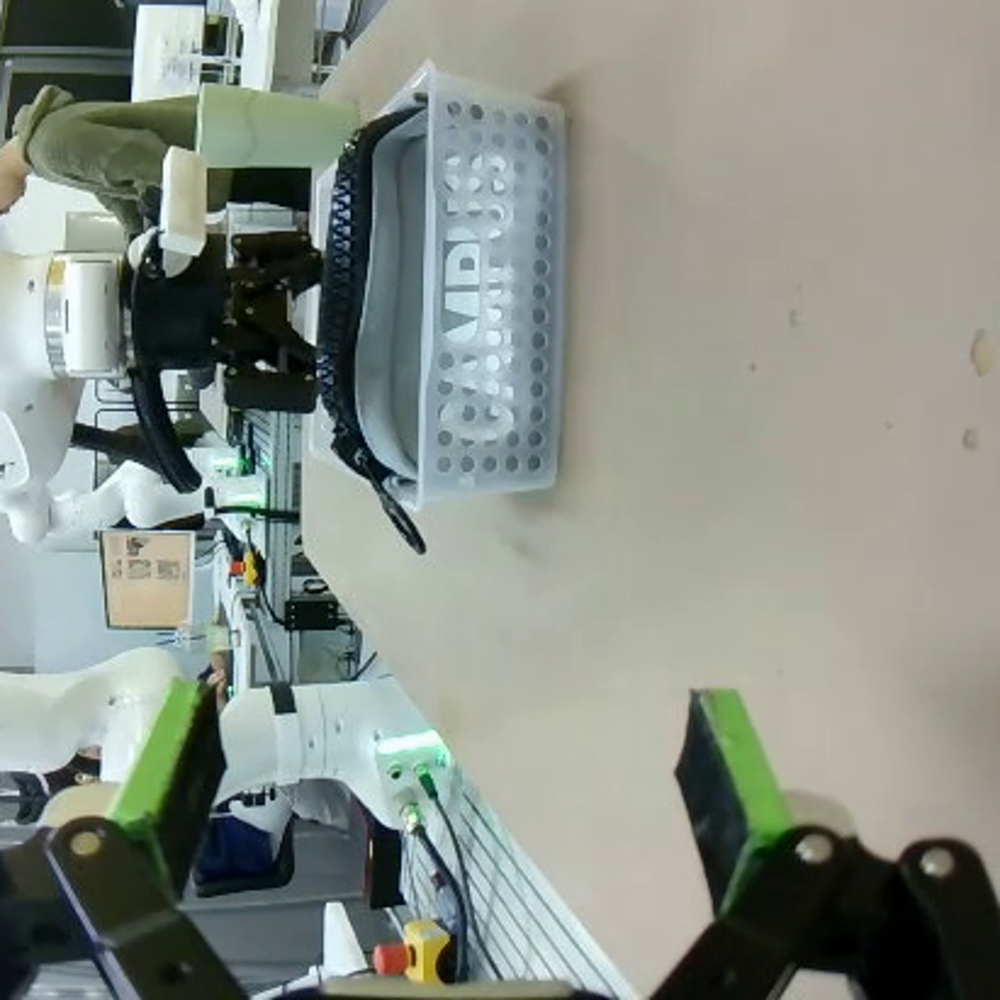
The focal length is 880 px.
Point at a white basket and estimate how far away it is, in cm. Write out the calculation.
Position in the image: (458, 405)
Endpoints: (453, 494), (469, 81)
Size in the image = √((469 − 453)² + (494 − 81)²) = 413 px
Actual size ≈ 20.0 cm
Distance = focal length × actual size ÷ size in the image = 880 × 20.0 ÷ 413 = 42.6 cm
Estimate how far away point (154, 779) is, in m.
0.11
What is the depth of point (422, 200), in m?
0.44
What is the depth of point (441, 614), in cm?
60.4
